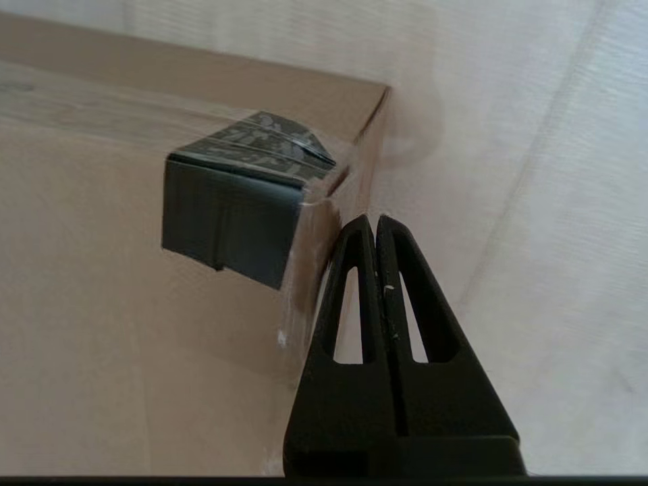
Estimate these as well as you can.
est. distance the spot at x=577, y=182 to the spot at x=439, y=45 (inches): 3
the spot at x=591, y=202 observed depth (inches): 8
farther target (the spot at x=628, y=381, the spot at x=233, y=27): spot at x=628, y=381
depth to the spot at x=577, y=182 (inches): 8
